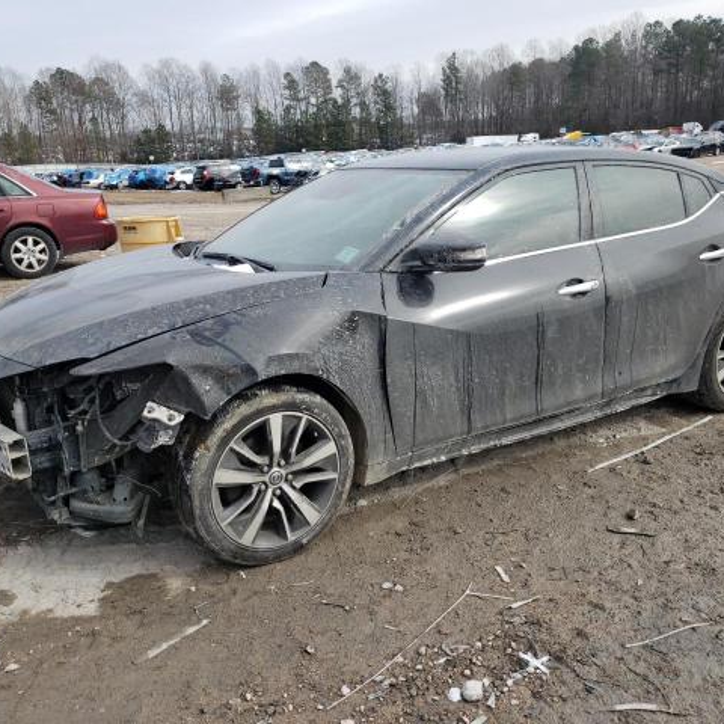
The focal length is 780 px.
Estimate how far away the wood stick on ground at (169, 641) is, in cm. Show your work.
Endpoints: (138, 662), (209, 619)
Physical span ≈ 29.2 cm
Span in pixels = sqrt((209 - 138)^2 + (662 - 619)^2) = 83 px
Depth = focal length * physical span / span in pixels = 780 * 29.2 / 83 = 274.4 cm
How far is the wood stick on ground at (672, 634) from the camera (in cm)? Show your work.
Endpoints: (626, 648), (710, 622)
Physical span ≈ 30.6 cm
Span in pixels = sqrt((710 - 626)^2 + (648 - 622)^2) = 88 px
Depth = focal length * physical span / span in pixels = 780 * 30.6 / 88 = 271.2 cm
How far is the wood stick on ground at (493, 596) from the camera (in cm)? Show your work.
Endpoints: (469, 594), (512, 598)
Physical span ≈ 16.7 cm
Span in pixels = sqrt((512 - 469)^2 + (598 - 594)^2) = 43 px
Depth = focal length * physical span / span in pixels = 780 * 16.7 / 43 = 302.9 cm
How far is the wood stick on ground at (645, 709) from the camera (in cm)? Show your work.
Endpoints: (608, 709), (683, 714)
Physical span ≈ 22.9 cm
Span in pixels = sqrt((683 - 608)^2 + (714 - 709)^2) = 75 px
Depth = focal length * physical span / span in pixels = 780 * 22.9 / 75 = 238.2 cm
